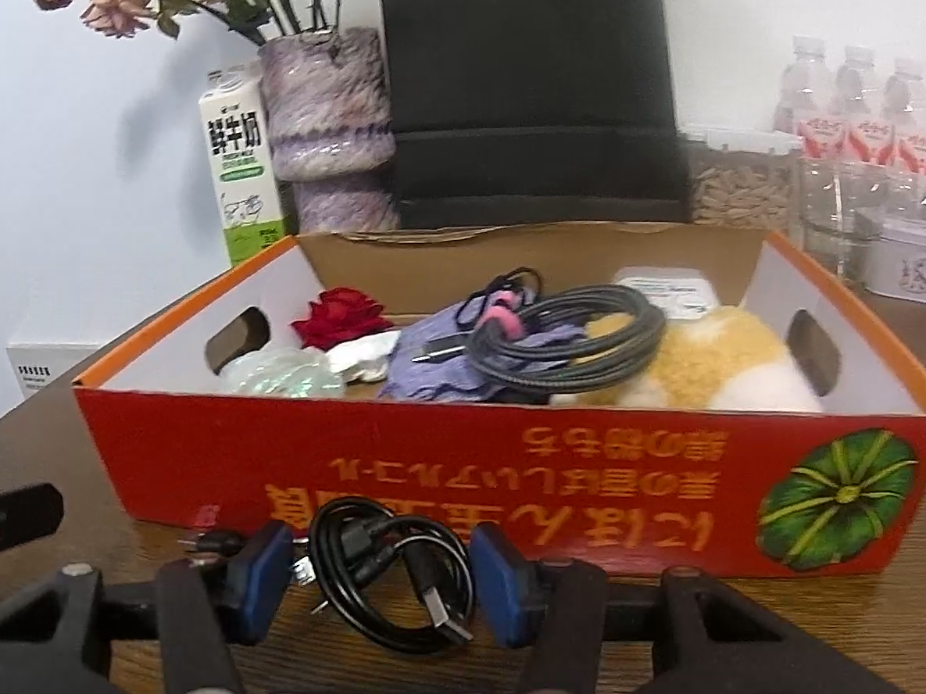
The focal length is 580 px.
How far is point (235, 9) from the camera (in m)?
0.468
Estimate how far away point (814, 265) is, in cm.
23.0
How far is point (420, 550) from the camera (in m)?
0.143
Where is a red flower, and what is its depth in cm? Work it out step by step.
Pixel: (344, 313)
Opposite edges: (295, 331), (378, 303)
Size in the image = sqrt((378 - 295)^2 + (331 - 303)^2) = 88 px
True size ≈ 5.5 cm
Depth = focal length * true size / size in the image = 580 * 5.5 / 88 = 36.2 cm
